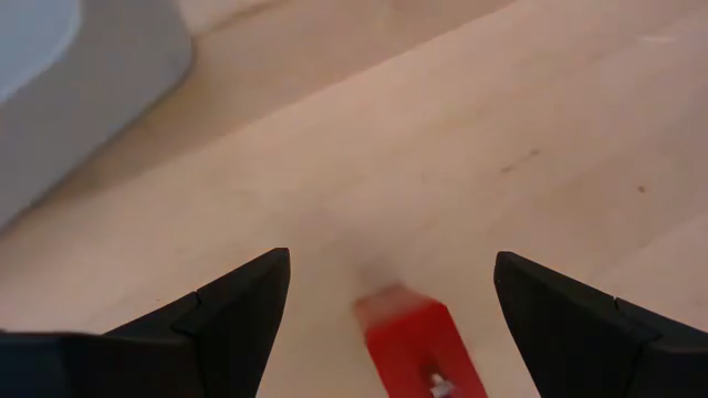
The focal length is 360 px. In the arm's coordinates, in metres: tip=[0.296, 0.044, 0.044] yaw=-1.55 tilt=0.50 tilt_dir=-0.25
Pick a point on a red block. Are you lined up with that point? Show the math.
Red block: at (423, 345)
Going straight down, the gripper lands at: (363, 260)
Error right in the picture ≈ 0.010 m
Error up in the picture ≈ -0.024 m
Picture right, in the arm's axes = (cos(yaw), sin(yaw)) = (cos(-1.55), sin(-1.55)) = (0.021, -1.000)
Picture up, in the arm's axes = (-sin(yaw), cos(yaw)) = (1.000, 0.021)
Move = error right × picture right + error up × picture up = 0.010 × (0.021, -1.000) + (-0.024) × (1.000, 0.021) = (-0.024, -0.011) m
Target = tip + move = (0.296, 0.044) + (-0.024, -0.011) = (0.272, 0.033) m
Length of the move = √((-0.024)² + (-0.011)²) = 0.026 m
Lined up (within 0.02 m)? 0.026 ≥ 0.02, so no
